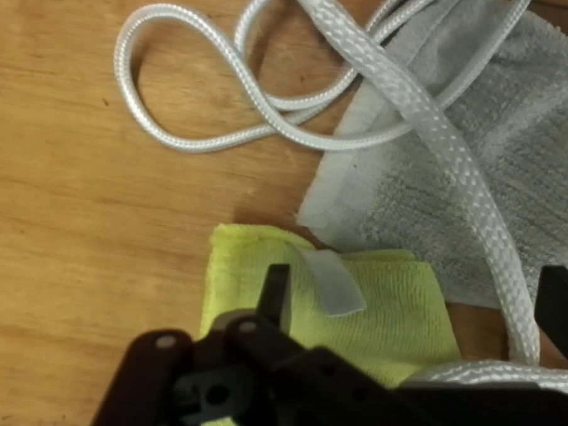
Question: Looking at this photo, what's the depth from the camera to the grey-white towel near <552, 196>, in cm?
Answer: 18.8 cm

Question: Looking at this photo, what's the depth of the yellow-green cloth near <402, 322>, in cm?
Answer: 18.6 cm

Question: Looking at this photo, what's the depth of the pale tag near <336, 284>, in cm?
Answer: 18.9 cm

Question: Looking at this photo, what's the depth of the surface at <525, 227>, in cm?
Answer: 19.9 cm

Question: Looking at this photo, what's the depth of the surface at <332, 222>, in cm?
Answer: 21.2 cm

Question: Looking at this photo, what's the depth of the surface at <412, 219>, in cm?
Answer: 20.9 cm

